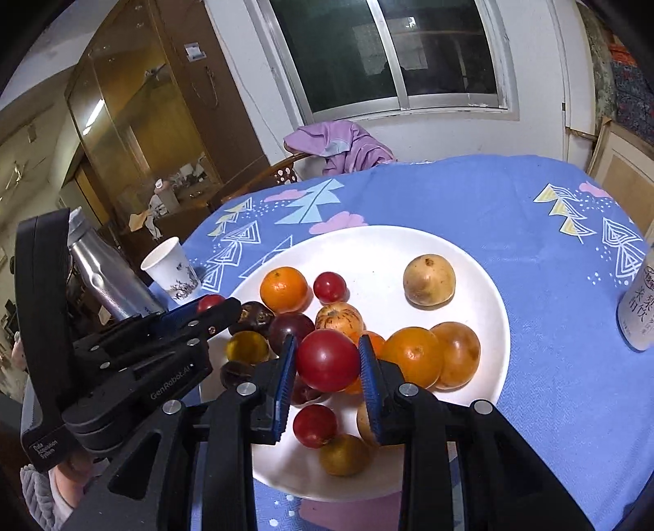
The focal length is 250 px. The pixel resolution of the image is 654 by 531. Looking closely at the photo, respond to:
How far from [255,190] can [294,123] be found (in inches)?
19.68

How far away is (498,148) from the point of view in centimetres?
90.0

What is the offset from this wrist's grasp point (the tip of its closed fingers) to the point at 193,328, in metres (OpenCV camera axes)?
(-0.079, -0.007, 0.000)

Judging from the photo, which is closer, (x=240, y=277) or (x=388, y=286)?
(x=388, y=286)

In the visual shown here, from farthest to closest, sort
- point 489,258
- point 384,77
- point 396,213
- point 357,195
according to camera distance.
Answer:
point 384,77, point 357,195, point 396,213, point 489,258

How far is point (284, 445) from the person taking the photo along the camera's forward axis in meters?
0.151

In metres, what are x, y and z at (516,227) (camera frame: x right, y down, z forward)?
(0.231, -0.063, 0.243)

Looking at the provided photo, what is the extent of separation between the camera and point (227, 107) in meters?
0.965

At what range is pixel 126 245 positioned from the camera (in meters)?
1.299

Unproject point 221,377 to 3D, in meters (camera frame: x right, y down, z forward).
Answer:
(-0.078, 0.072, 0.162)

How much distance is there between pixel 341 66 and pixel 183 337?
1.427 metres

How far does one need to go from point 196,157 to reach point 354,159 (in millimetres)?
908

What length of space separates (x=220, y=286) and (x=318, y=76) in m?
1.311

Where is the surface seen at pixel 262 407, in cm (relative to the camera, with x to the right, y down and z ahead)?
(-2.2, 4.2, 7.3)

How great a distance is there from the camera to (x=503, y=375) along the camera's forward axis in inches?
4.54

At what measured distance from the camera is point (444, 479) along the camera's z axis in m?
0.040

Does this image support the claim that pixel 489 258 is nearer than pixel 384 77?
Yes

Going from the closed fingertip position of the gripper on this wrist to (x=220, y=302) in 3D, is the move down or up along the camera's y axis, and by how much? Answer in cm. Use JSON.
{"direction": "up", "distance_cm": 2.0}

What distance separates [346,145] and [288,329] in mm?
883

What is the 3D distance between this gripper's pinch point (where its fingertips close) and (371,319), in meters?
0.095

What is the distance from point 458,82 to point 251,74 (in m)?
1.053

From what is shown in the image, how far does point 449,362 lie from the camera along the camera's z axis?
13.0 cm

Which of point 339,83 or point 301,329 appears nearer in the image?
point 301,329

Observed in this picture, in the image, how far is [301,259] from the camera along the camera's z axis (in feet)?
0.921

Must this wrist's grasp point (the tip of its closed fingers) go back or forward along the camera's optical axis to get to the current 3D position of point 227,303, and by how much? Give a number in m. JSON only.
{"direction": "forward", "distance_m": 0.035}

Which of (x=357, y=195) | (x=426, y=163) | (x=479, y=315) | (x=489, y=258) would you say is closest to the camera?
(x=479, y=315)

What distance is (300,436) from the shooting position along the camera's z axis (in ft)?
0.442
